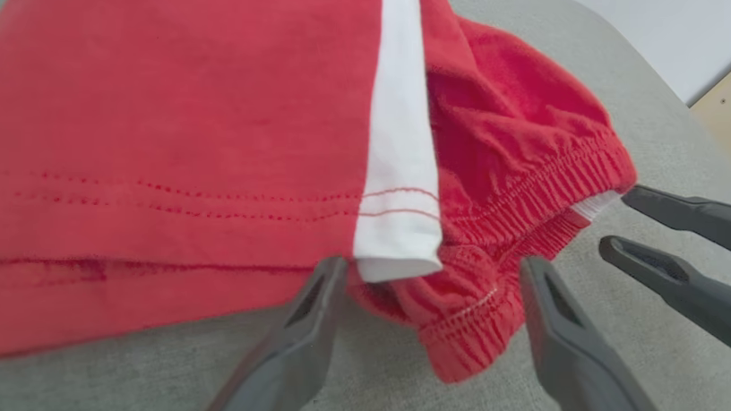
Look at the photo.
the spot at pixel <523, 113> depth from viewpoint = 151 mm.
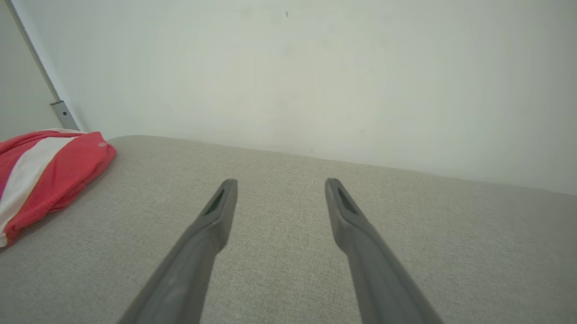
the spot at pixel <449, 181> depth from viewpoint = 351 mm.
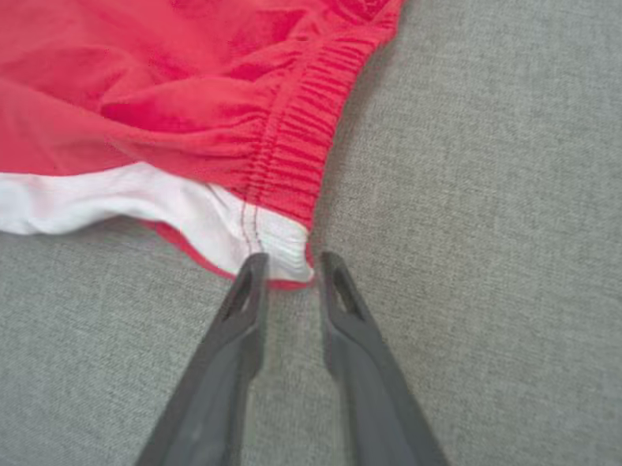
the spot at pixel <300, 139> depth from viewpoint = 110 mm.
